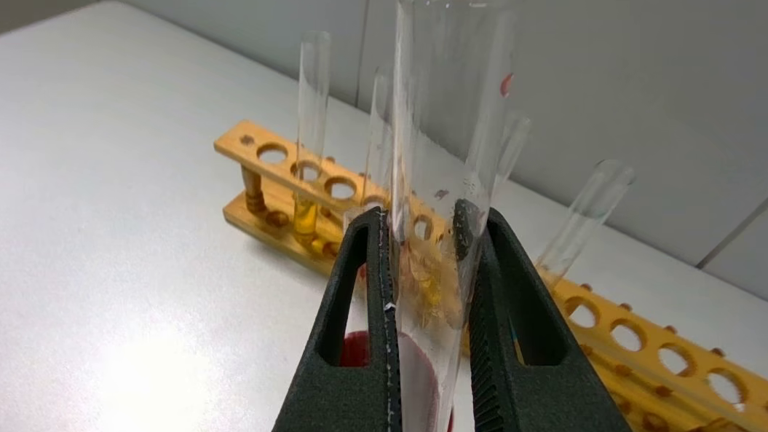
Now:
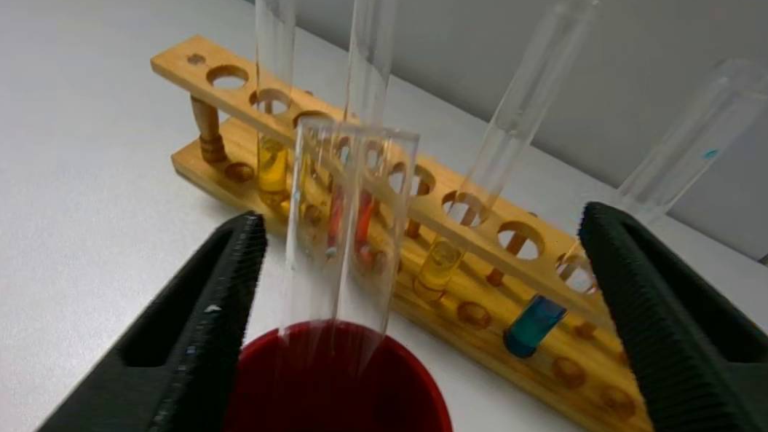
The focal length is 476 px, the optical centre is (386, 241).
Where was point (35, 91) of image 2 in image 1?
[106, 158]
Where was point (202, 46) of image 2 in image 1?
[250, 129]
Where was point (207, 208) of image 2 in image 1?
[253, 248]
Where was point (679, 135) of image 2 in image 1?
[580, 205]
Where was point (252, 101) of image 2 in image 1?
[292, 171]
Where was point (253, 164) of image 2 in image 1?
[289, 212]
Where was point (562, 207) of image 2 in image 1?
[534, 232]
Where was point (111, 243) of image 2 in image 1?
[184, 280]
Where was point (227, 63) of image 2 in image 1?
[270, 141]
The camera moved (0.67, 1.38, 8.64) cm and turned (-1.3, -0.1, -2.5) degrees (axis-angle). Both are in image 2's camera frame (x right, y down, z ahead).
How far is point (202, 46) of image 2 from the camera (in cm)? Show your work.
Same point in image 1: (250, 129)
Lens distortion: small
Without the rotation = (250, 129) rotated by (1.3, 0.1, 2.5) degrees = (255, 112)
Disparity in y = 112 - 46 = 66 px
Pixels from centre = 112 - 241 = -129 px
Depth = (focal length * move down - pixels from centre * move ahead) / disparity = (476 * 1.38 - (-129) * 8.64) / 66 = (656.88 - (-1114.56)) / 66 = 1771.44 / 66 = 26.8 cm
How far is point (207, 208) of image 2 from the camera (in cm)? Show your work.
Same point in image 1: (253, 248)
Lens distortion: small
Without the rotation = (253, 248) rotated by (1.3, 0.1, 2.5) degrees = (254, 231)
Disparity in x = 254 - 207 = 47 px
Pixels from centre = 254 - 386 = -132 px
Depth = (focal length * move right - pixels from centre * move ahead) / disparity = (476 * 0.67 - (-132) * 8.64) / 47 = (318.92 - (-1140.48)) / 47 = 1459.4 / 47 = 31.1 cm
